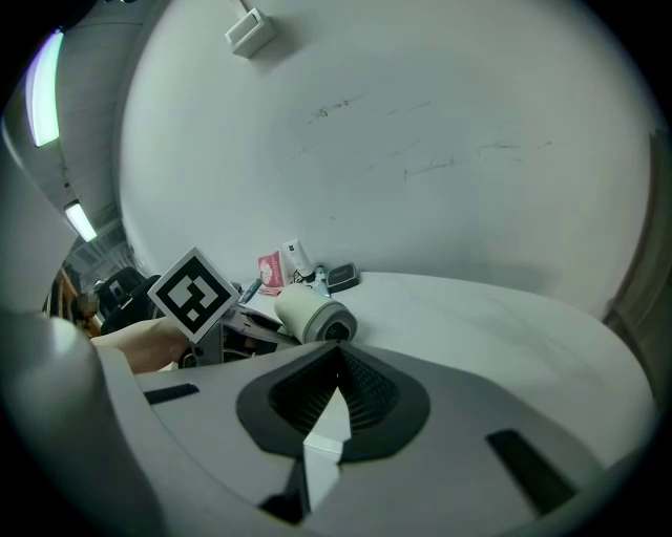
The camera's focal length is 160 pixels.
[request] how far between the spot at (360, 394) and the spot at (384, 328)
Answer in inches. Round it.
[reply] 6 in
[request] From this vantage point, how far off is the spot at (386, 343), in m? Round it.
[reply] Roughly 0.19 m from the viewpoint.
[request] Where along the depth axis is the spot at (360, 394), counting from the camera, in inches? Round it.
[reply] 3 in.
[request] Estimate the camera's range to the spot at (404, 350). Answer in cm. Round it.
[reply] 17 cm, roughly.
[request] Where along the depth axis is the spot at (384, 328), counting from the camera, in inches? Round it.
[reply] Roughly 8 in.
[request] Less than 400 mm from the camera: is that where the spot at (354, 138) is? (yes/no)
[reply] yes
